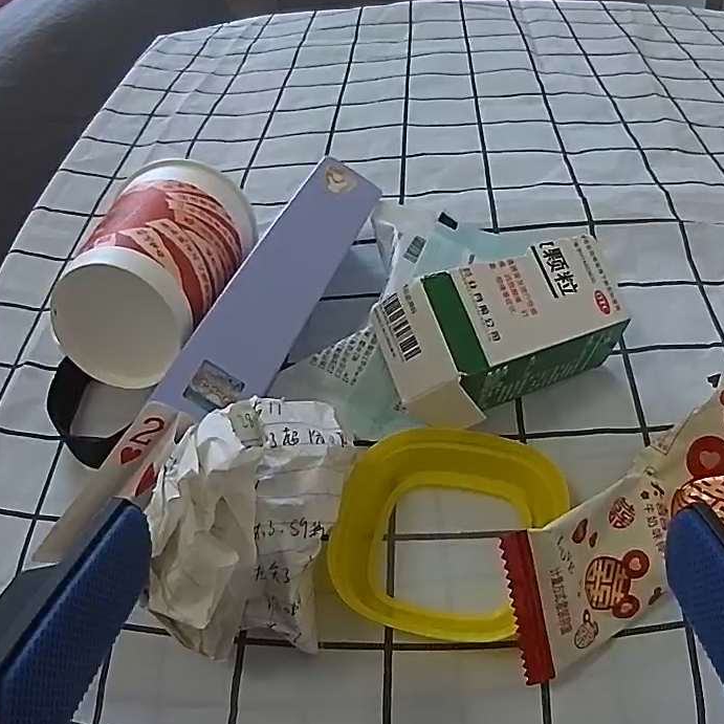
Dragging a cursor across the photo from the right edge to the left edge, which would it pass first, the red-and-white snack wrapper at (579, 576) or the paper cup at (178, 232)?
the red-and-white snack wrapper
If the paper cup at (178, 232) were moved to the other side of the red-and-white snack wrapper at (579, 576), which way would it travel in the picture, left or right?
right
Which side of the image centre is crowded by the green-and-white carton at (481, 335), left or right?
right
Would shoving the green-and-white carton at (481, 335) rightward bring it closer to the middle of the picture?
no
